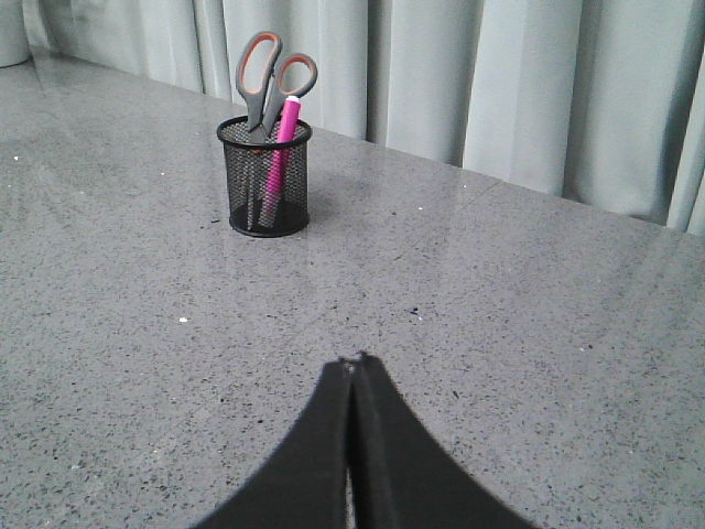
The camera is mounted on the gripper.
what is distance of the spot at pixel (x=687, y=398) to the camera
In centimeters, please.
Roughly 36.6 cm from the viewpoint.
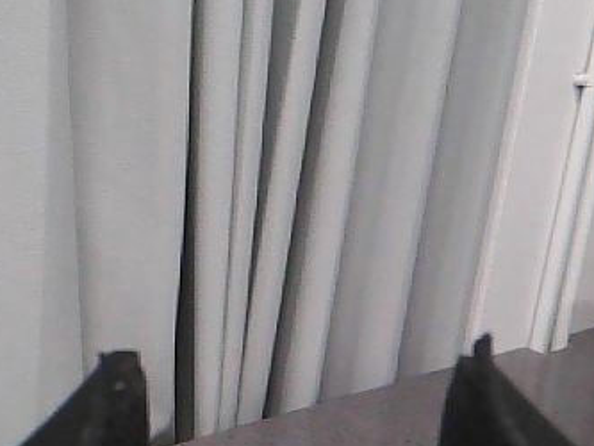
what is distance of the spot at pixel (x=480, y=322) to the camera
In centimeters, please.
Roughly 107.4 cm from the viewpoint.
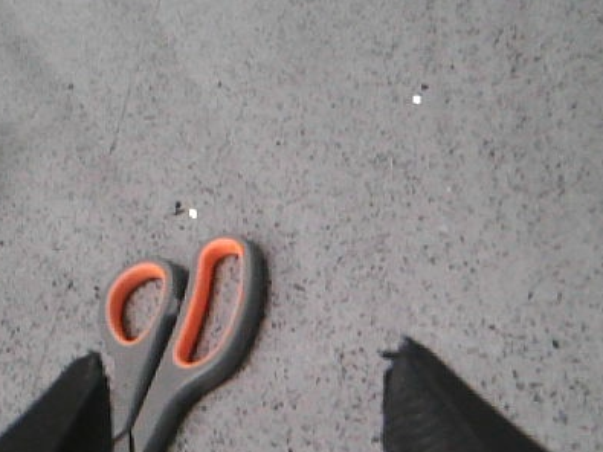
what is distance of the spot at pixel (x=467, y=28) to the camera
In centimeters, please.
Roughly 37.6 cm from the viewpoint.
